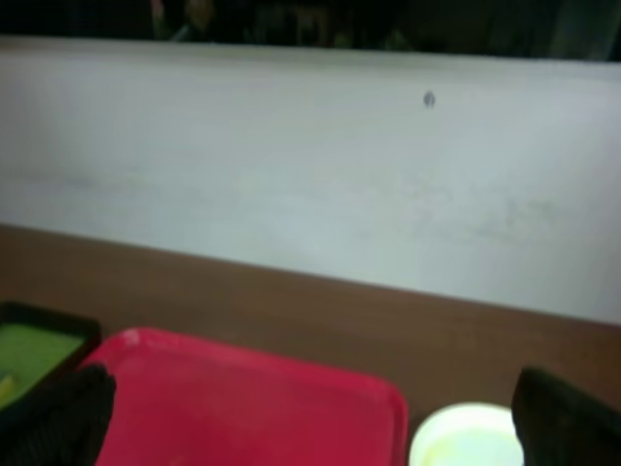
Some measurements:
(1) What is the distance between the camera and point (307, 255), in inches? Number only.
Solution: 30.9
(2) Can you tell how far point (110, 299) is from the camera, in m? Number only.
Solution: 0.687
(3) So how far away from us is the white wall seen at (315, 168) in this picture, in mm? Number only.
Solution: 709
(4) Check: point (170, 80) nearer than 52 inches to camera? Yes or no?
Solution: Yes.
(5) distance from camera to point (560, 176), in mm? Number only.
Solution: 607
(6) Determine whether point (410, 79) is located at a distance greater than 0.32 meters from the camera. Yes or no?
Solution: Yes.
